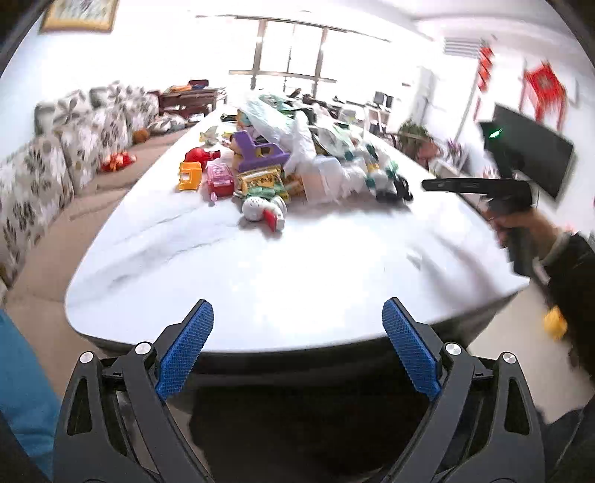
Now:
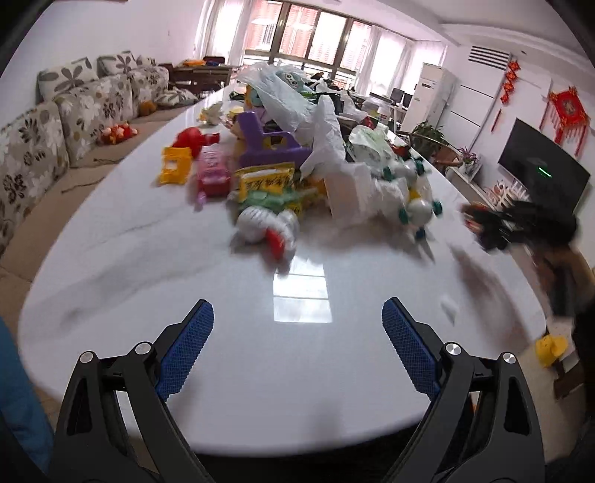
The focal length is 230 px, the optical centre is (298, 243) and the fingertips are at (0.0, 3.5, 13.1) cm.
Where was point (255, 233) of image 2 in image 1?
[256, 214]
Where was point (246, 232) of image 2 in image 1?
[249, 214]
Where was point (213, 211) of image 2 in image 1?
[223, 204]
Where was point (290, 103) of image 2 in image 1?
[272, 120]
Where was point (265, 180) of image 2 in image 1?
[260, 179]
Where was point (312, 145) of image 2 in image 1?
[292, 151]
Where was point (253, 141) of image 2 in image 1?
[248, 153]
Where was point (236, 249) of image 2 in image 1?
[243, 226]
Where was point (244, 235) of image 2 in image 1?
[248, 216]
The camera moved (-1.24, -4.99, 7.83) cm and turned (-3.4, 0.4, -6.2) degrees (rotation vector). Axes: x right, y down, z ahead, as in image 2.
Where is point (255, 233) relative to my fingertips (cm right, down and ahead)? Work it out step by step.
In image 1: (256, 214)
Lens distortion: small
Corrected for the turn = (256, 214) rotated by (3.4, -0.4, 6.2) degrees = (258, 195)
Disparity in y = 195 − 233 = -38 px
Pixels from centre = 195 − 243 = -48 px
Depth = (focal length × move down − pixels from centre × move ahead) / disparity = (230 × (-4.99) − (-48) × 7.83) / (-38) = (-1147.7 − (-375.84)) / (-38) = -771.86 / (-38) = 20.3 cm
Right of the camera = (x − centre x) × depth / focal length = (255 − 298) × 20.3 / 230 = -3.8 cm
Down from the camera = (y − centre y) × depth / focal length = (233 − 243) × 20.3 / 230 = -0.9 cm
Offset = (right, down, depth) − fingertips = (-3.8, -0.9, 20.3) − (0.0, 3.5, 13.1) = (-3.8, -4.4, 7.2) cm
Would closing now pinch that exact spot? no
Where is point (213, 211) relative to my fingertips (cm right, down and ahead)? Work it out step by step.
In image 1: (223, 204)
Lens distortion: small
Corrected for the turn = (223, 204) rotated by (3.4, -0.4, 6.2) degrees = (226, 182)
Disparity in y = 182 − 211 = -29 px
Pixels from centre = 182 − 243 = -61 px
Depth = (focal length × move down − pixels from centre × move ahead) / disparity = (230 × (-4.99) − (-61) × 7.83) / (-29) = (-1147.7 − (-477.63)) / (-29) = -670.07 / (-29) = 23.1 cm
Right of the camera ≈ -9.1 cm
Down from the camera ≈ -3.4 cm
Offset = (right, down, depth) − fingertips = (-9.1, -3.4, 23.1) − (0.0, 3.5, 13.1) = (-9.1, -6.9, 10.0) cm
Would closing now pinch that exact spot? no
